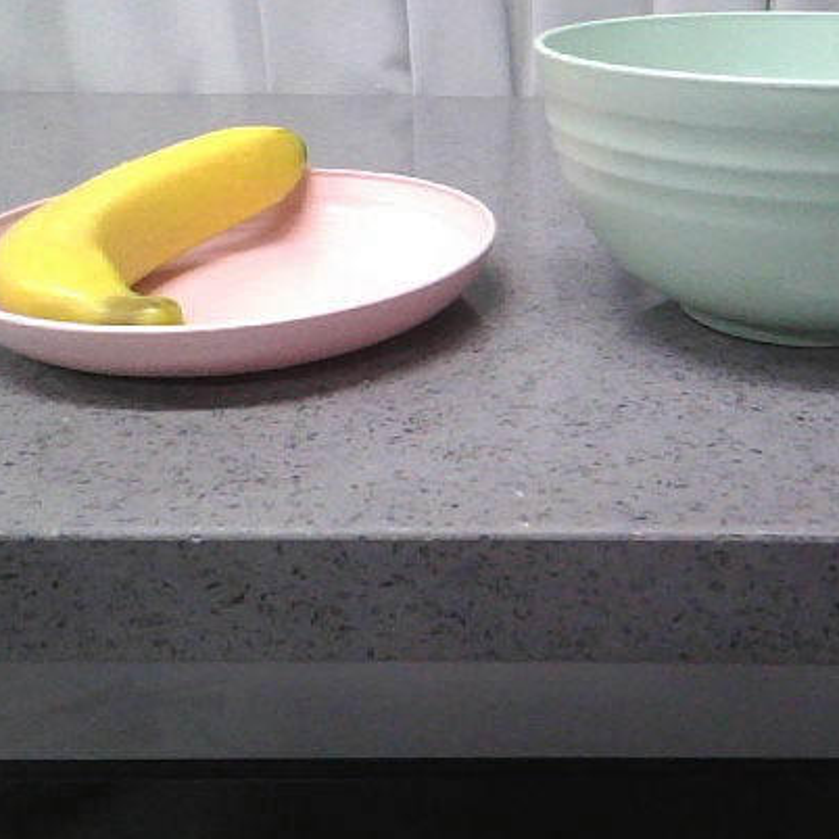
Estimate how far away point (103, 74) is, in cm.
84.1
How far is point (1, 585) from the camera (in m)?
0.26
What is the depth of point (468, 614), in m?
0.26
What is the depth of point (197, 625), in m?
0.26
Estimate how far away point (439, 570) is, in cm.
25.4
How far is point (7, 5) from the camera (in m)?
0.81
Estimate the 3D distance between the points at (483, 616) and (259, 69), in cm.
68.9
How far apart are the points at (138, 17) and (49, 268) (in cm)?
59.4
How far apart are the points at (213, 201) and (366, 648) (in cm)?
22.2
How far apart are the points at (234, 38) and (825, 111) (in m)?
0.67
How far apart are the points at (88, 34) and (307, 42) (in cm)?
18.1
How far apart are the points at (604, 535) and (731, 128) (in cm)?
11.6
